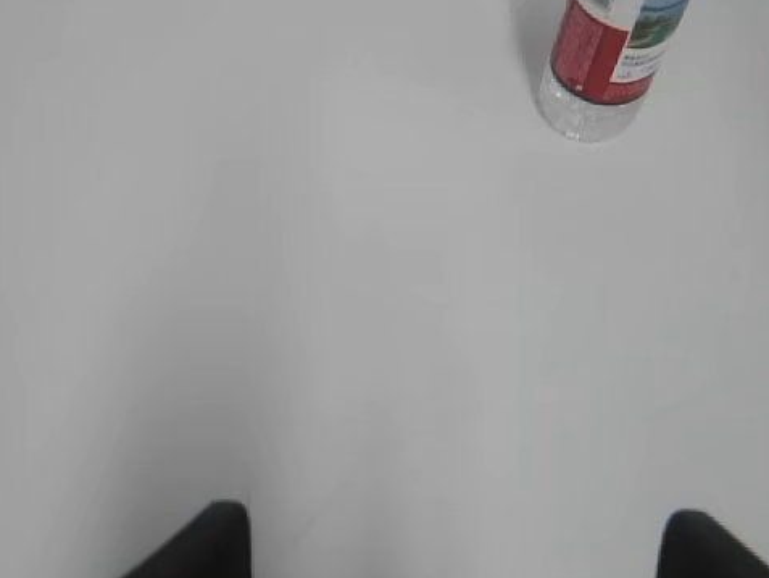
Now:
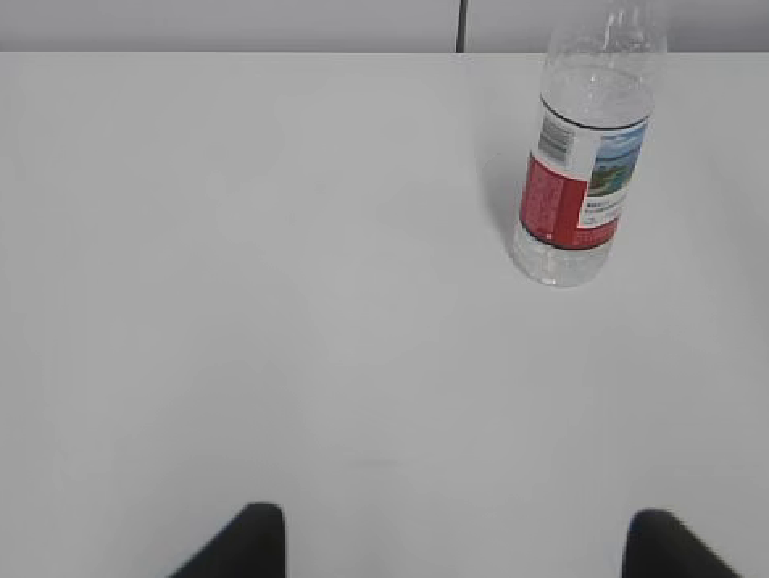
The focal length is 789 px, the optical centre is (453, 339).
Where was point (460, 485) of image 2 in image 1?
[464, 337]
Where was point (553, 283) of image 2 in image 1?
[577, 137]
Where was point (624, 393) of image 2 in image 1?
[636, 259]
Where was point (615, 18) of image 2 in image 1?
out of view
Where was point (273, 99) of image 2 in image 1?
out of view
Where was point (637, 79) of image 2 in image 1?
out of view
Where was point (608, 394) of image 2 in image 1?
[620, 260]
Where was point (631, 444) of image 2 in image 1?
[636, 312]
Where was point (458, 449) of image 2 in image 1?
[466, 302]
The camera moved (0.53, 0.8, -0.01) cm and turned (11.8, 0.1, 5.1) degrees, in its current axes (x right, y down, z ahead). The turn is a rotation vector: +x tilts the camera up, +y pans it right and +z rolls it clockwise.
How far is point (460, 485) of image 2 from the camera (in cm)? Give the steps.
In image 1: (464, 337)
Lens distortion: small
Without the rotation = (464, 337) rotated by (-11.8, -0.1, -5.1) degrees = (470, 501)
Disparity in y = 501 − 485 = 16 px
Pixels from centre = 501 − 339 = 162 px
Depth = (focal length × move down − pixels from centre × move ahead) / disparity = (789 × 0.8 − 162 × (-0.01)) / 16 = (631.2 − (-1.62)) / 16 = 632.82 / 16 = 39.6 cm
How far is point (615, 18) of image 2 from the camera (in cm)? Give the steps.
In image 1: out of view, so can't triangulate
Depth by eye ≈ 38.1 cm
